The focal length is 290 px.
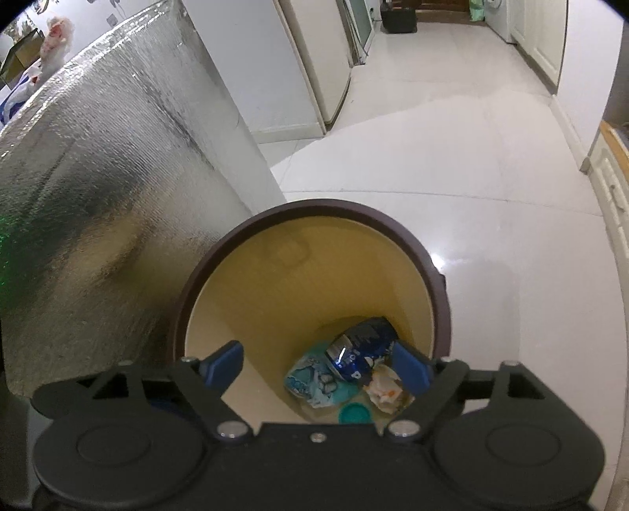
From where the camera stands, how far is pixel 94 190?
0.226 meters

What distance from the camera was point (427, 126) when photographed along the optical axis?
39.82 inches

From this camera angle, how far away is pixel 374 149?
1019 mm

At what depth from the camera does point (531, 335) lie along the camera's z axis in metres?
0.594

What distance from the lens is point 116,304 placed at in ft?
0.899

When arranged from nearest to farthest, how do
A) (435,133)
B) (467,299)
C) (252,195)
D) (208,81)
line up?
1. (208,81)
2. (252,195)
3. (467,299)
4. (435,133)

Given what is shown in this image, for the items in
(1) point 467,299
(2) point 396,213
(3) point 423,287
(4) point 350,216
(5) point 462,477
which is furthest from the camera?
(2) point 396,213

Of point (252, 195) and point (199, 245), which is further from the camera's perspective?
point (252, 195)

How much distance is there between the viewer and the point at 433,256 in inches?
30.32

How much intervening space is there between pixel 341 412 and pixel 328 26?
139.8 centimetres

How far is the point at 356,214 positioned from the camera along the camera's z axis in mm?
263

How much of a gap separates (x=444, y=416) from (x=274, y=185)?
58.0 centimetres

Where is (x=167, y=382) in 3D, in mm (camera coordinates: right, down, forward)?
(-47, 34, 77)

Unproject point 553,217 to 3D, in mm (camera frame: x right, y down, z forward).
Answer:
(738, -176, 704)

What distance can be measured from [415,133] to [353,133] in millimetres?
255

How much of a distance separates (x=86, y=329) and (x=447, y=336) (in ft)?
1.129

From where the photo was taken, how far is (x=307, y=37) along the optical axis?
79.0 cm

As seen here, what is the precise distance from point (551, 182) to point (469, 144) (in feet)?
1.129

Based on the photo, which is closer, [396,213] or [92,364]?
[92,364]

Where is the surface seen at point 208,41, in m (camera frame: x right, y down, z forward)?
(-0.408, -0.835, 0.751)

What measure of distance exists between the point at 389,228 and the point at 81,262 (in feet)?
1.002

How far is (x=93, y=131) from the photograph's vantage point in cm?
20.6
